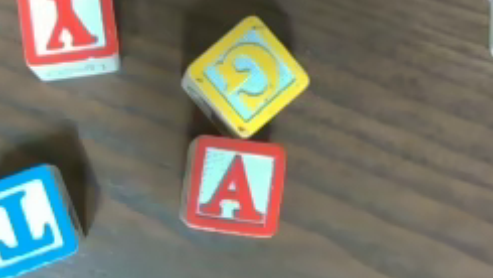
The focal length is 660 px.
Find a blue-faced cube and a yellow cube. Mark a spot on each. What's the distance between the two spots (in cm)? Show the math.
Blue-faced cube: at (19, 210), depth ≈ 20.9 cm
Yellow cube: at (246, 77), depth ≈ 21.4 cm
Gap across the image ≈ 8.5 cm
Depth gap = 21.4 − 20.9 = 0.5 cm
Straight-line distance = √(gap across the image² + depth gap²) = √(8.5² + 0.5²) = 8.5 cm
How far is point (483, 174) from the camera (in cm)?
24.7
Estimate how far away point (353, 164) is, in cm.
24.5
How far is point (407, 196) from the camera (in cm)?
24.5
